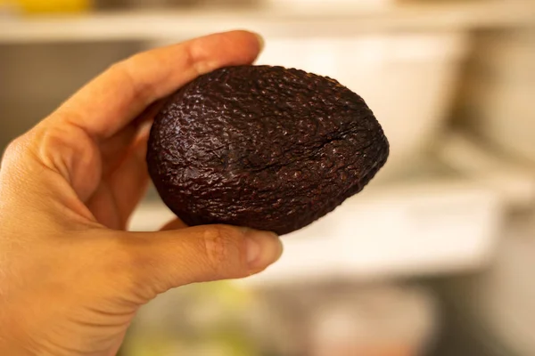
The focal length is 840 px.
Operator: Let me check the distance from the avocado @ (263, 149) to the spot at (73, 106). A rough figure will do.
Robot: 4 inches
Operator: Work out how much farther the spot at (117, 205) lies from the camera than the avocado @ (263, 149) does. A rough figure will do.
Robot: 4 inches
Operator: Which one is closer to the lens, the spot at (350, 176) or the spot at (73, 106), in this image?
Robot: the spot at (350, 176)
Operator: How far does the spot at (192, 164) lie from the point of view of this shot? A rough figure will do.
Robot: 13 inches
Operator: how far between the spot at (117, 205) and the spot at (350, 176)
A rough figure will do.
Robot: 6 inches
